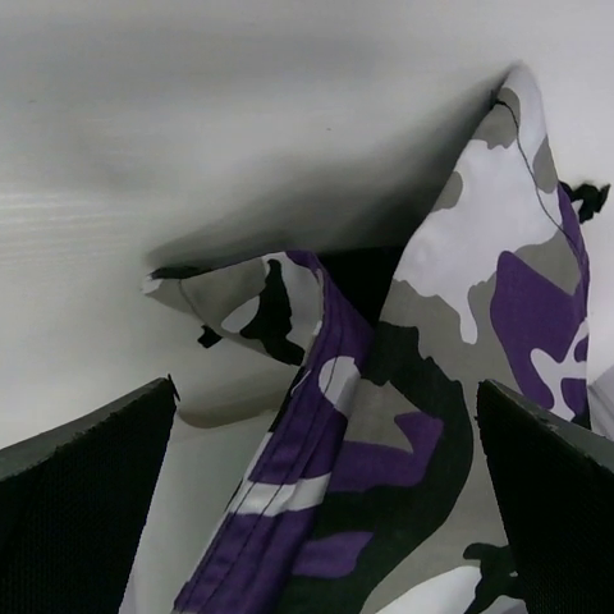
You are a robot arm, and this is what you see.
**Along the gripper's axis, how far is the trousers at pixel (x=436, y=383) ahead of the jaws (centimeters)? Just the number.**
1.9

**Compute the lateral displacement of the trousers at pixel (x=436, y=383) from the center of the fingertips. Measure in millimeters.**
right by 42

